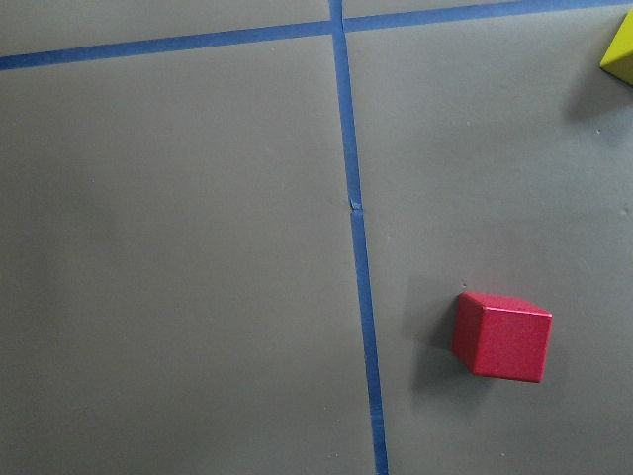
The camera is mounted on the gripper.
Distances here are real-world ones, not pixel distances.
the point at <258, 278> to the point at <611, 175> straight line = 28.0 cm
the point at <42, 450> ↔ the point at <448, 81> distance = 42.3 cm
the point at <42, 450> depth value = 35.9 cm
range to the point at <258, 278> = 35.2 cm
